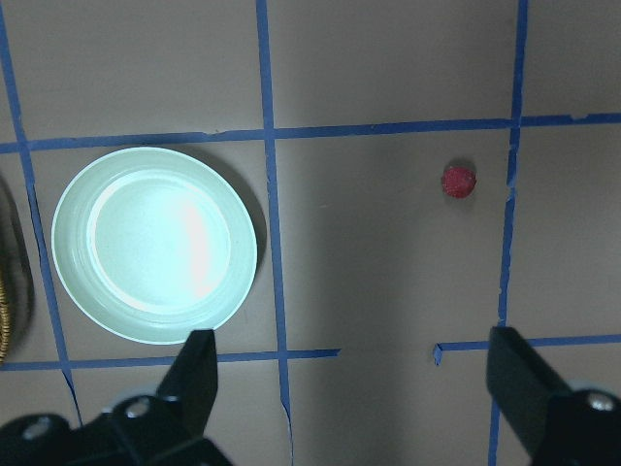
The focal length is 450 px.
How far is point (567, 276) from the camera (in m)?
0.484
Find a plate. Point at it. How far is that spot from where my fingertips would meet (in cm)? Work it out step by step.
Where the fingertips would meet: at (350, 341), depth ~ 15.9 cm
Plate: at (153, 240), depth ~ 46.0 cm
Forward = object depth - fingertip depth = 46.0 - 15.9 = 30.1 cm
Right of the fingertips ~ -17.8 cm
Down from the fingertips ~ -2.9 cm
Straight-line distance = sqrt(forward**2 + right**2 + down**2) = sqrt(30.1**2 + (-17.8)**2 + (-2.9)**2) = 35.1 cm
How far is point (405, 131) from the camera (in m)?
0.442
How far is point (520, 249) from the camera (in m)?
0.475
